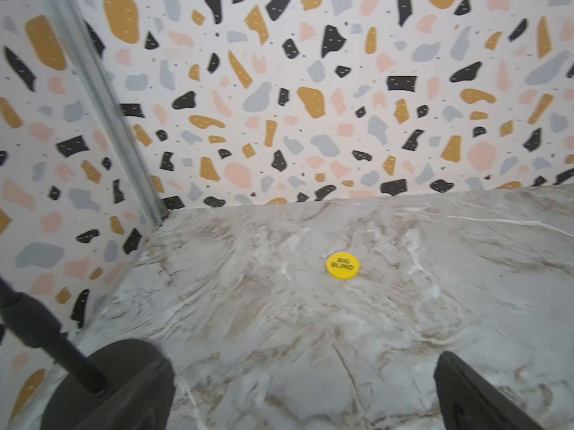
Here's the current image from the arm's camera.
Input: ok so pixel column 156, row 117 and pixel column 299, row 26, which one is further away from the camera in this shot
Output: pixel column 156, row 117
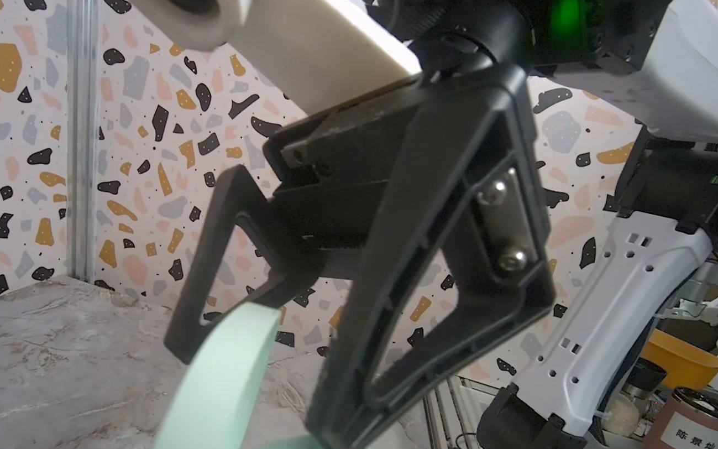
Input: ok so pixel column 99, row 323 and pixel column 497, row 251, which one is further away from the camera in this shot
Output: pixel column 99, row 323
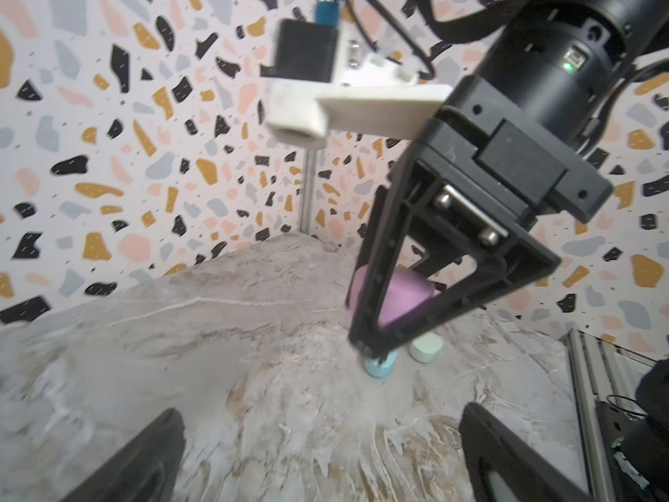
Input: ok so pixel column 134, row 451 and pixel column 179, row 233, which one is further away from the camera in this shot
Output: pixel column 179, row 233
